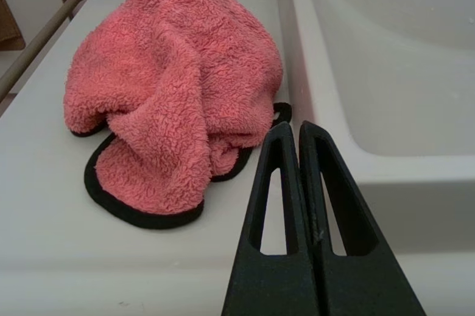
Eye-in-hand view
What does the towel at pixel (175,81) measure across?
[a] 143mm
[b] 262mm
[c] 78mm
a
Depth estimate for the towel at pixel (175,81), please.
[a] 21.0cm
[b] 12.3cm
a
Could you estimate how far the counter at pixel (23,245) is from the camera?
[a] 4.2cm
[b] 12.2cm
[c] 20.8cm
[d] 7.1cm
c
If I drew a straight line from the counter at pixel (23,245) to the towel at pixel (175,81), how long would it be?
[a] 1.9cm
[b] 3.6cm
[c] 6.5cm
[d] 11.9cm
d
